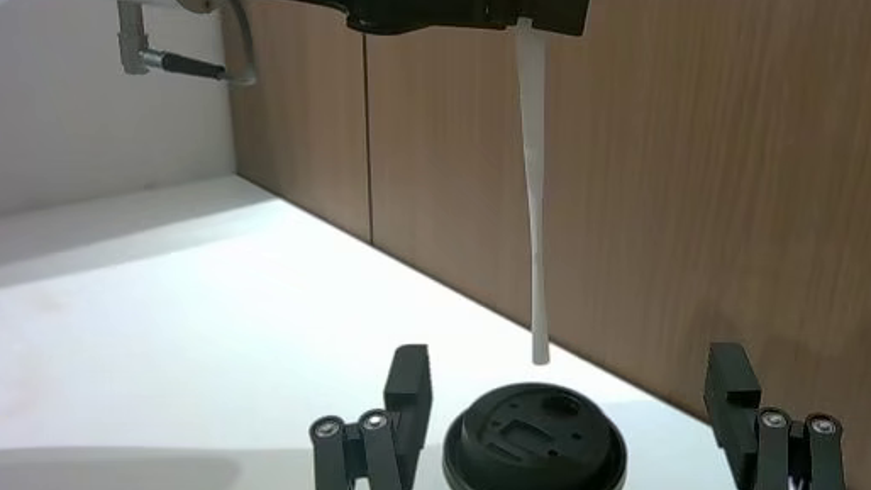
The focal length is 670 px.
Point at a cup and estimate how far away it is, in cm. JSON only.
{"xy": [536, 450], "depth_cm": 31.4}
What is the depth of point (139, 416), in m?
0.491
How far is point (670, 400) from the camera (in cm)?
52.9
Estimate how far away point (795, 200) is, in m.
0.415
